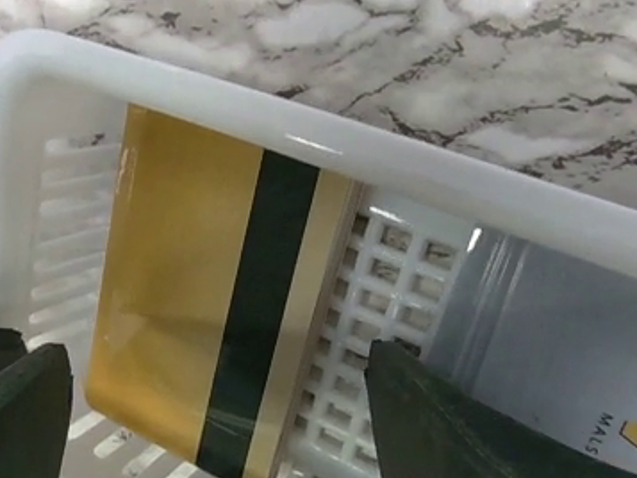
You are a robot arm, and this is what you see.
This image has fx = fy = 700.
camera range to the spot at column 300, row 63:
0.150 meters
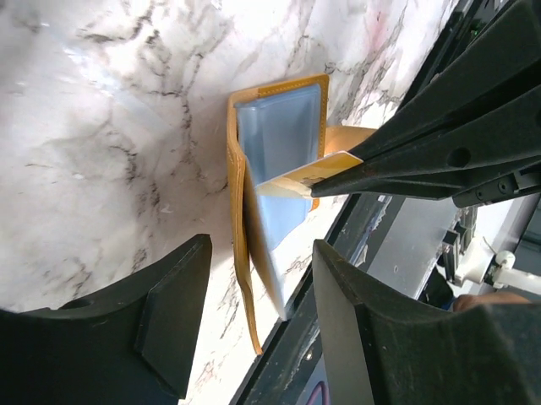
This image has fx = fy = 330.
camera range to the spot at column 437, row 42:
0.357 meters
